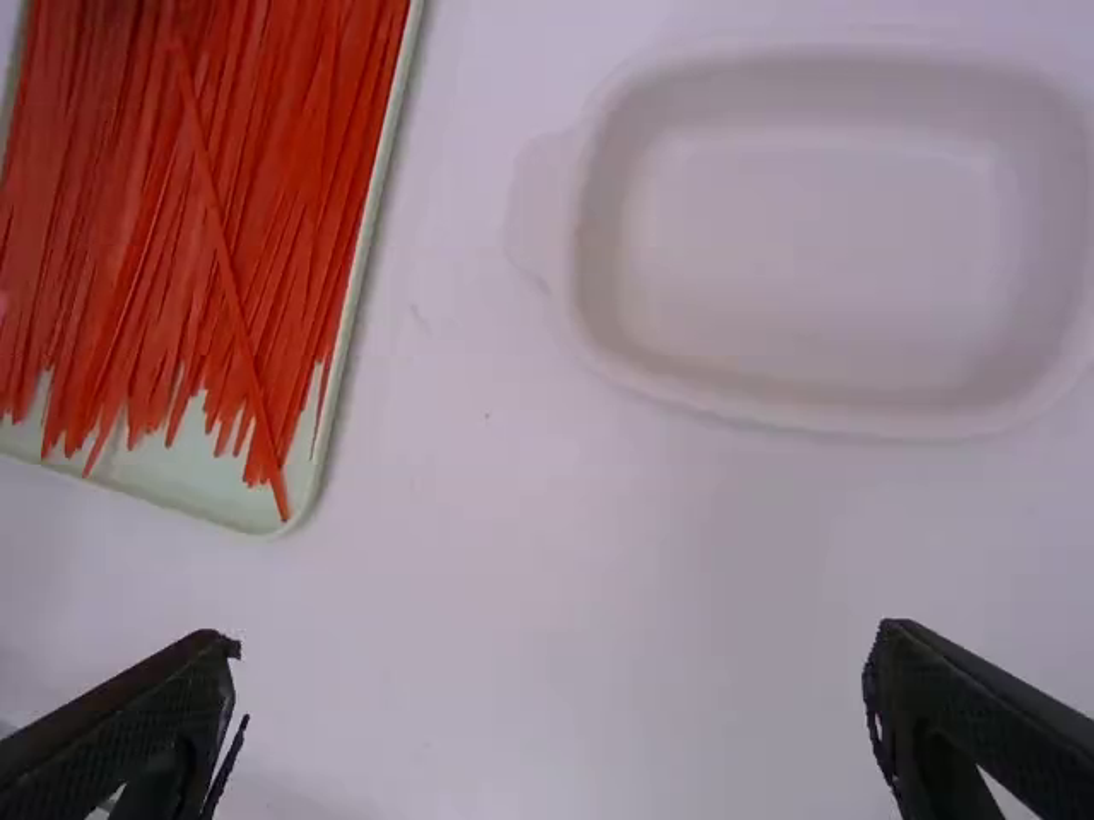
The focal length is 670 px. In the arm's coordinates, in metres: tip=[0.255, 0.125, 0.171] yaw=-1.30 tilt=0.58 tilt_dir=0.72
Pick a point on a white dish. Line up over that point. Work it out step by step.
White dish: pixel (833, 240)
Going straight down, the gripper lands at: (683, 525)
Offset right in the picture ≈ 0.064 m
Offset up in the picture ≈ 0.120 m
Picture right, in the arm's axes = (cos(yaw), sin(yaw)) = (cos(-1.30), sin(-1.30)) = (0.267, -0.964)
Picture up, in the arm's axes = (-sin(yaw), cos(yaw)) = (0.964, 0.267)
Move = offset right × picture right + offset up × picture up = 0.064 × (0.267, -0.964) + 0.120 × (0.964, 0.267) = (0.133, -0.030) m
Target = tip + move = (0.255, 0.125) + (0.133, -0.030) = (0.388, 0.095) m
Length of the move = √(0.133² + (-0.030)²) = 0.136 m
Lined up already (within 0.02 m)? 0.136 ≥ 0.02, so no
